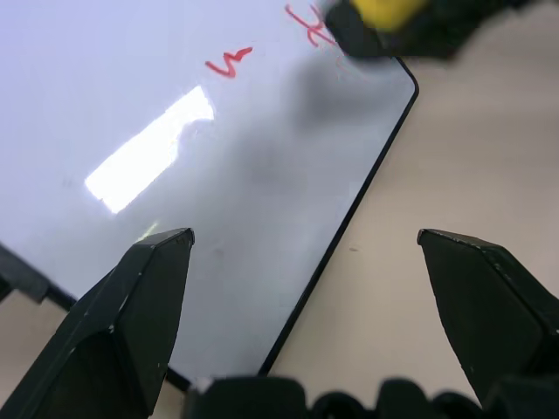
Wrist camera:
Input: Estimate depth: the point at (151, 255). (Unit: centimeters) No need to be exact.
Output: 7 centimeters.
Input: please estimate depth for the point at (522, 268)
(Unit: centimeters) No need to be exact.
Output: 7 centimeters.
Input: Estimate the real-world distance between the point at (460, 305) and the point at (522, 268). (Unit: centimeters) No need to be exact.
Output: 2 centimeters.
